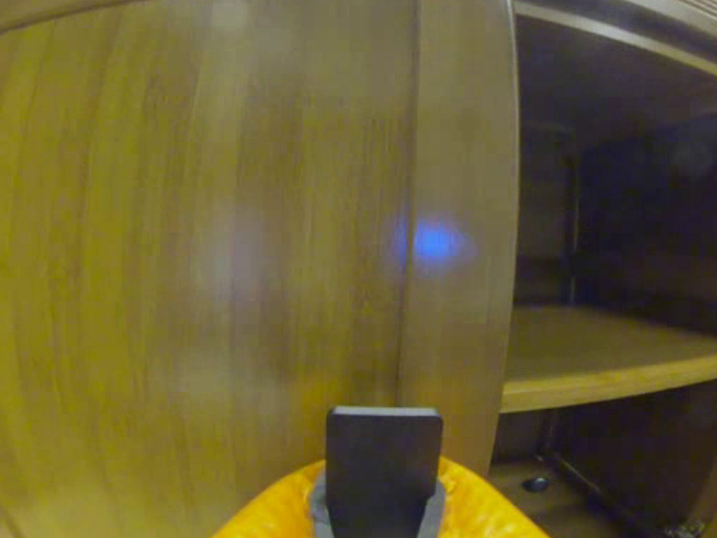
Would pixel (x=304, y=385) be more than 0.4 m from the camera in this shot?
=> No
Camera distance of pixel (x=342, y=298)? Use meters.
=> Pixel (x=342, y=298) sits about 0.149 m away.
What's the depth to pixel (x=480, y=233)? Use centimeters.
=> The depth is 14.4 cm.
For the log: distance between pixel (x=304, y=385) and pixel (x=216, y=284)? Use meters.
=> It comes to 0.049 m.
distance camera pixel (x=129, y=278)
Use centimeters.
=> Maybe 14.8 cm.
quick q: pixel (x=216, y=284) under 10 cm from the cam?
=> No
